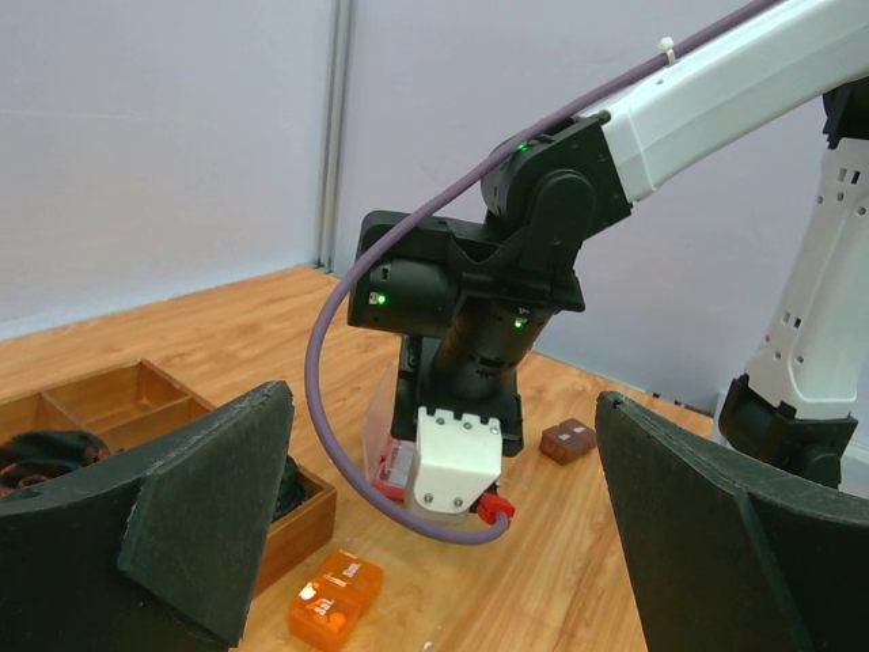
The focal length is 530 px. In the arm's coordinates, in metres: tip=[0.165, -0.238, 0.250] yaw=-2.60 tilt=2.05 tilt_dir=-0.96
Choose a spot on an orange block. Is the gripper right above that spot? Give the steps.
Orange block: pixel (323, 610)
Where the gripper would land: below the picture
Error right in the picture: about -0.041 m
Error up in the picture: about 0.103 m
Picture right, in the arm's axes = (cos(yaw), sin(yaw)) = (cos(-2.60), sin(-2.60)) = (-0.857, -0.516)
Picture up, in the arm's axes = (-sin(yaw), cos(yaw)) = (0.516, -0.857)
Move = error right * picture right + error up * picture up = -0.041 * (-0.857, -0.516) + 0.103 * (0.516, -0.857) = (0.088, -0.067) m
New position = tip + move = (0.165, -0.238) + (0.088, -0.067) = (0.253, -0.305) m
Length of the move = sqrt(0.088^2 + (-0.067)^2) = 0.111 m
Lined up (within 0.02 m)? 0.111 >= 0.02, so no
